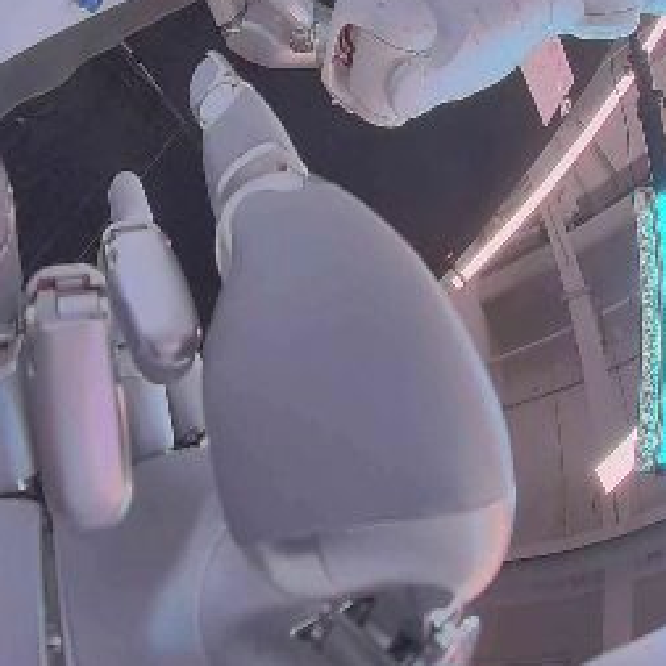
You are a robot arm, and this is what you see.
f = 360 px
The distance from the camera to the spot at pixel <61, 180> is 22 in.
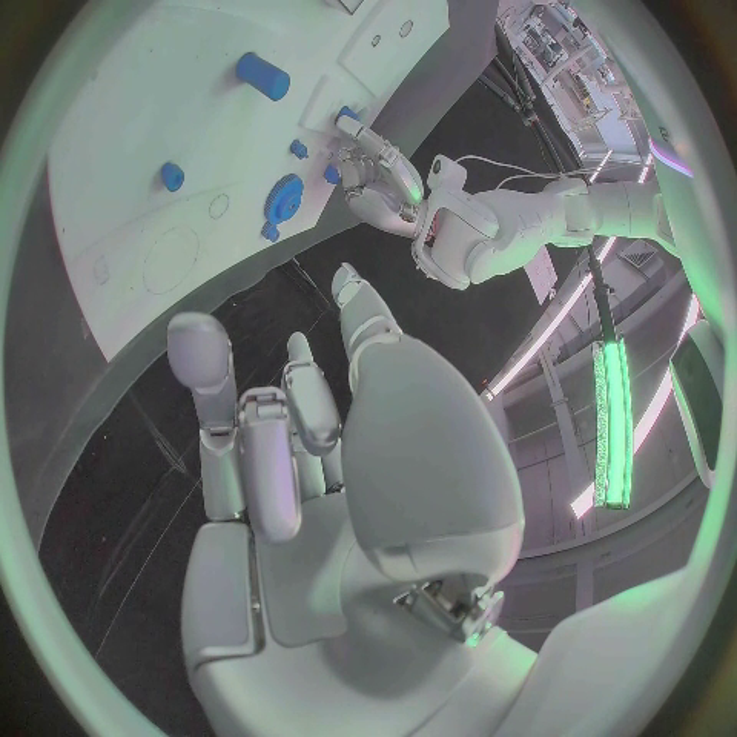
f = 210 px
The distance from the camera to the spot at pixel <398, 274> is 38 in.
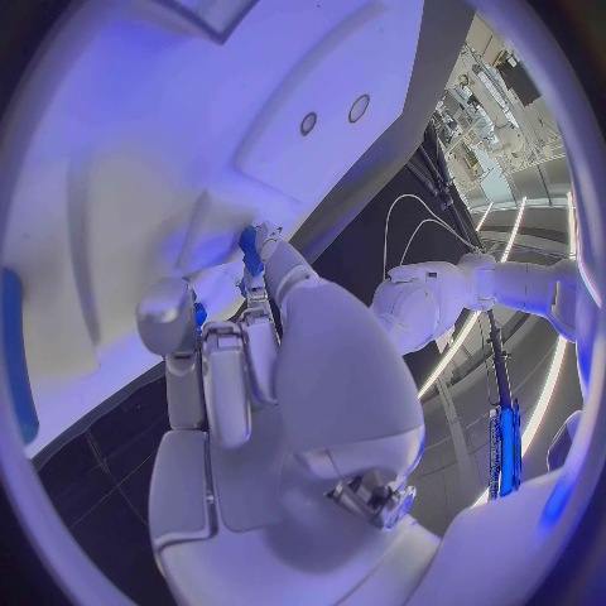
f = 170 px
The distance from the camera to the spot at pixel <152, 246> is 3 in.
